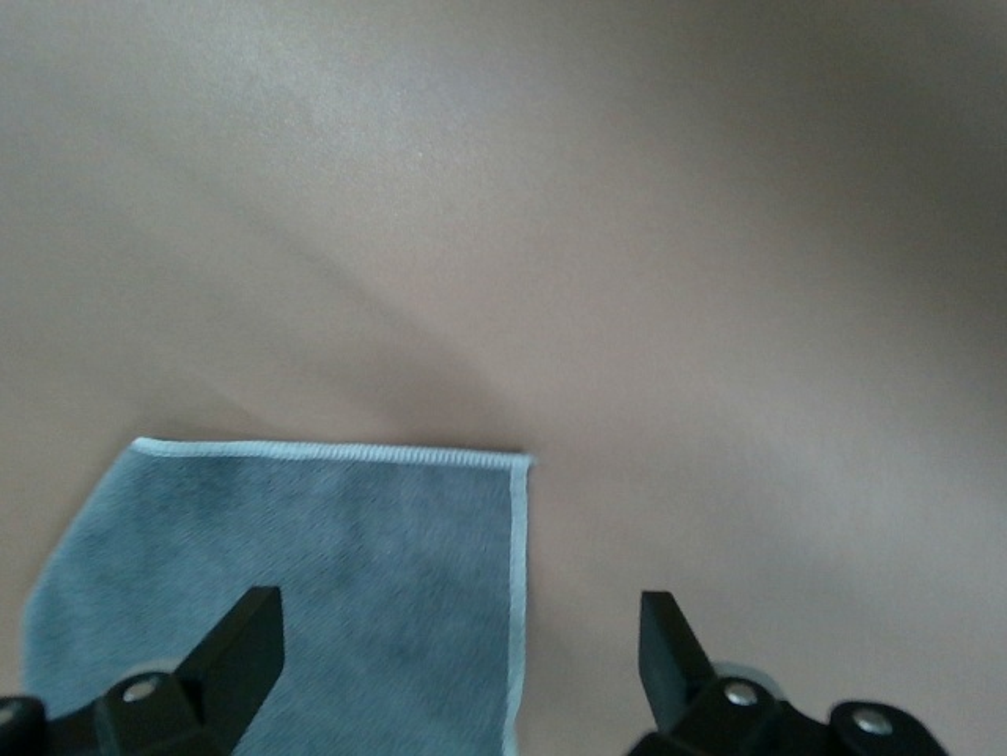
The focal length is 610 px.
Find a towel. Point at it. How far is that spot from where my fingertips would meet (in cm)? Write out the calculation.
Where the fingertips would meet: pixel (467, 602), depth ≈ 16.4 cm
Towel: pixel (389, 544), depth ≈ 24.5 cm
Forward = object depth − fingertip depth = 24.5 − 16.4 = 8.1 cm
Right of the fingertips ≈ -3.7 cm
Down from the fingertips ≈ 0.6 cm
Straight-line distance = √(forward² + right² + down²) = √(8.1² + (-3.7)² + 0.6²) = 8.9 cm
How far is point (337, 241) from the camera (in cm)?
23.3
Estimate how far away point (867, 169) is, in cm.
23.1
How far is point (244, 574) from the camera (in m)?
0.24
